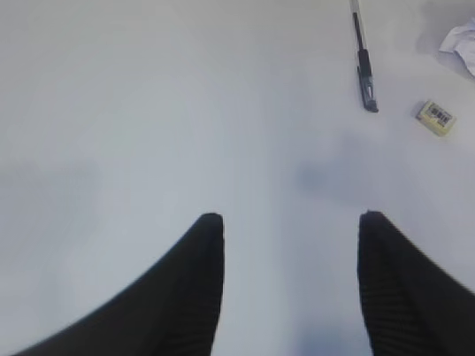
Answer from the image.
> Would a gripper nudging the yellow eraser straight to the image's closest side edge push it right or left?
right
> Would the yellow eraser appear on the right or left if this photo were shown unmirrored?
right
